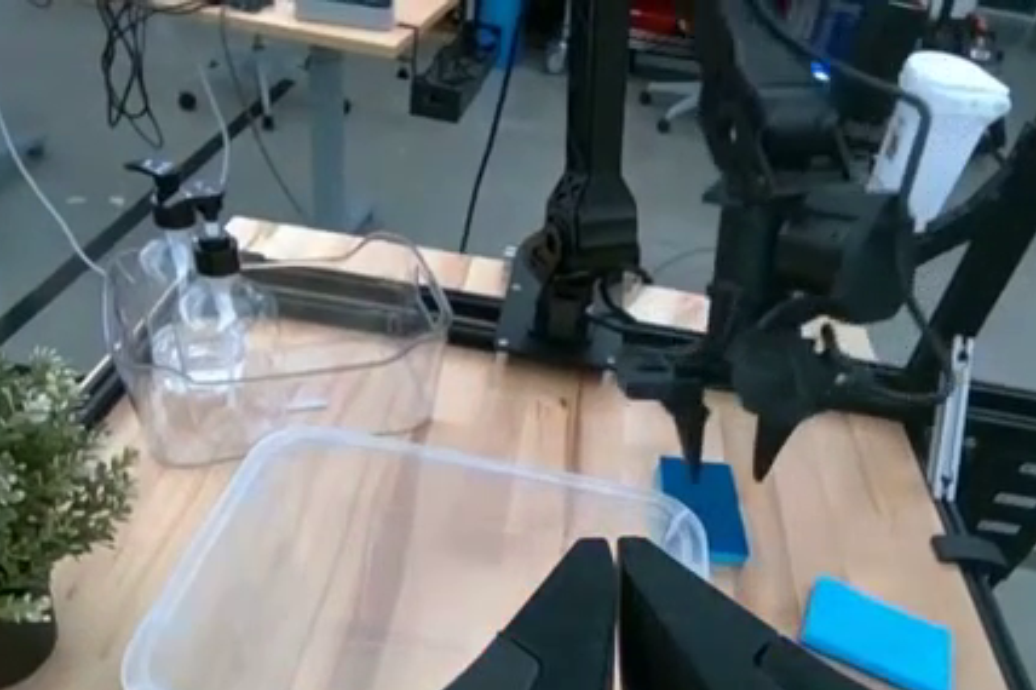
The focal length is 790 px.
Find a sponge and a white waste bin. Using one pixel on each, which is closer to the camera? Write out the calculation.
Sponge: at (860, 630), depth ≈ 56.7 cm
White waste bin: at (967, 98), depth ≈ 288.1 cm
Compare the depths: 56.7 < 288.1
Closer: sponge
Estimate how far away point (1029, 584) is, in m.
1.88
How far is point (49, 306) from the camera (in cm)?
212.8
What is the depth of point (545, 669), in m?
0.07
